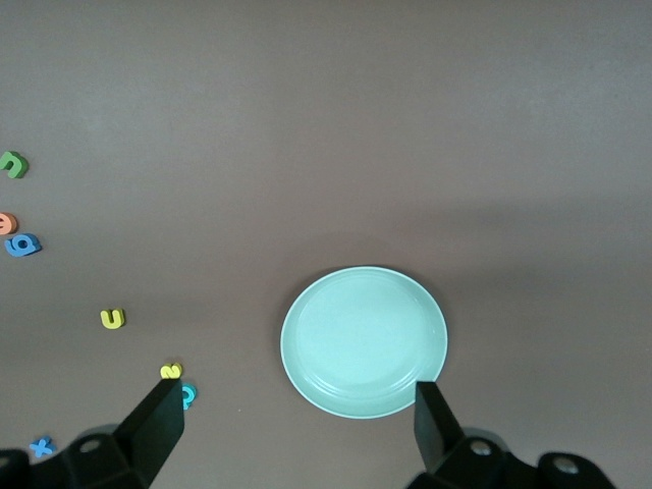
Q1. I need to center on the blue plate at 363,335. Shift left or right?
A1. right

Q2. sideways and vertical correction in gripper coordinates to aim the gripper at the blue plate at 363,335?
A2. right 0.057 m; down 0.088 m

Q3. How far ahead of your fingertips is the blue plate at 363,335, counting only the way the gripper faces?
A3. approx. 0.315 m

